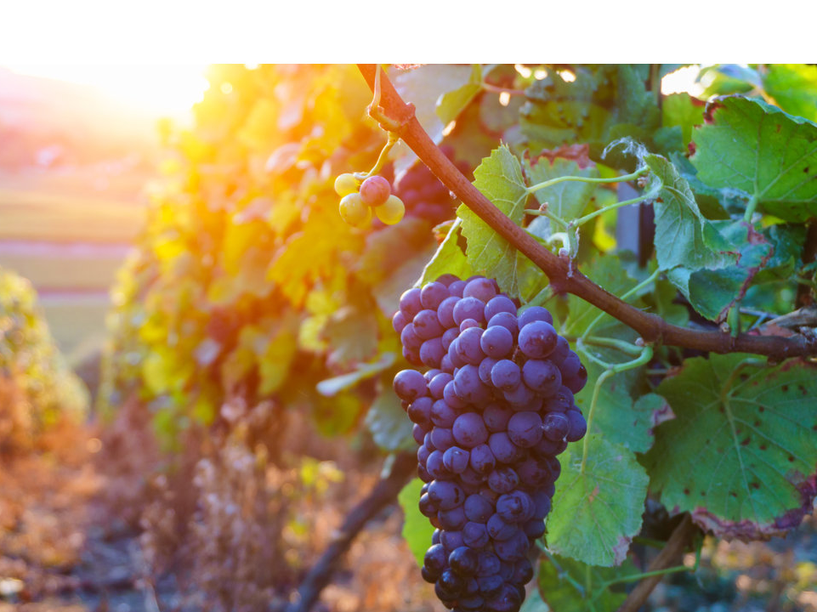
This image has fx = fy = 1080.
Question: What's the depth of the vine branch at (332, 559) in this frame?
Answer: 1276 millimetres

